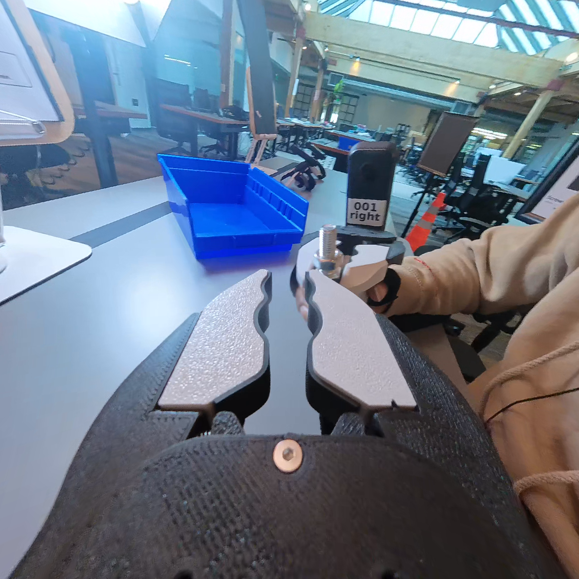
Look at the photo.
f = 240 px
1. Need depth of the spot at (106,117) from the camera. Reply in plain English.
The distance between the camera and the spot at (106,117) comes out to 166.3 cm.
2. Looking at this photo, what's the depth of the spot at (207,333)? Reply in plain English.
The spot at (207,333) has a depth from the camera of 8.5 cm.
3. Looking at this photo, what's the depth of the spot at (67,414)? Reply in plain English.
Looking through the camera, the spot at (67,414) is about 19.5 cm away.
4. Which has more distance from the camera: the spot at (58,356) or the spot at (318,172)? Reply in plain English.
Of the spot at (318,172) and the spot at (58,356), the one with the larger depth is the spot at (318,172).
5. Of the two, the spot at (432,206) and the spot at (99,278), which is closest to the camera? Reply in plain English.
Out of the spot at (432,206) and the spot at (99,278), closest to the camera is the spot at (99,278).
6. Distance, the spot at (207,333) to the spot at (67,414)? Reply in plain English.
The distance from the spot at (207,333) to the spot at (67,414) is 20.4 cm.
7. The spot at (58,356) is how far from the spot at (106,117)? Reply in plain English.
Straight-line distance, the spot at (106,117) to the spot at (58,356): 215.6 cm.
